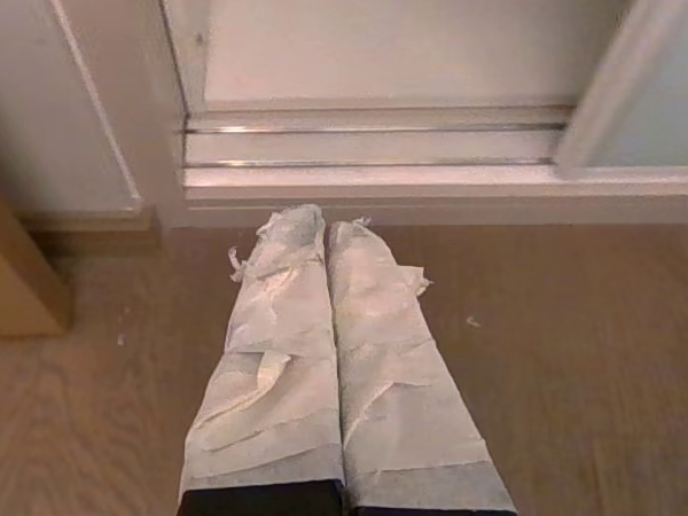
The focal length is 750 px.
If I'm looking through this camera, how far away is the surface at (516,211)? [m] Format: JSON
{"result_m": 0.812}
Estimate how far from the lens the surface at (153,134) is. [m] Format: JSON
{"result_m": 0.644}
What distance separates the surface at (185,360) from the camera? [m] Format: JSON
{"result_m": 0.740}
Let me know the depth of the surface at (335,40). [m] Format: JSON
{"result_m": 0.822}
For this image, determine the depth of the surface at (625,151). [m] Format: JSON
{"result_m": 0.760}
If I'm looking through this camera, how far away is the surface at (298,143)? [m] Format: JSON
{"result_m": 0.772}
